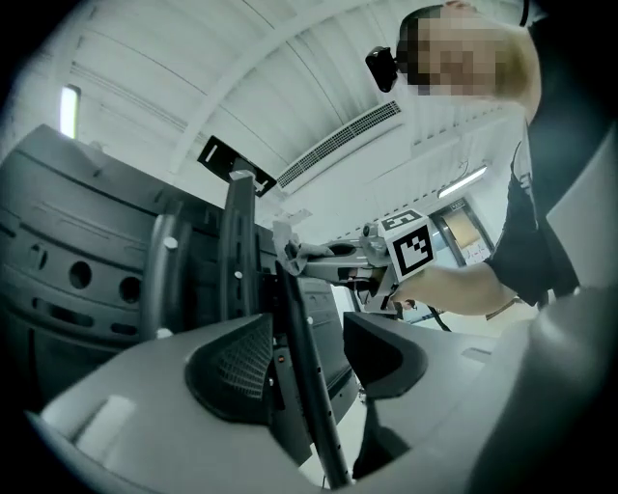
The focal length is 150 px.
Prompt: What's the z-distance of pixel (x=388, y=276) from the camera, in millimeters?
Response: 177 millimeters

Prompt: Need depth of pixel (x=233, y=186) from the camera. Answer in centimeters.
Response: 30.3 centimeters

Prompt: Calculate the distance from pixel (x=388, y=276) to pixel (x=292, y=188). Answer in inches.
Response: 61.7 inches

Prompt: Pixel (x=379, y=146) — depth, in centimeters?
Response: 120.8 centimeters

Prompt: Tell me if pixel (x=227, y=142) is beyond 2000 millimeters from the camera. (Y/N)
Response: N

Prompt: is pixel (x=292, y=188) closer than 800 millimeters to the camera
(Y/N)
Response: N

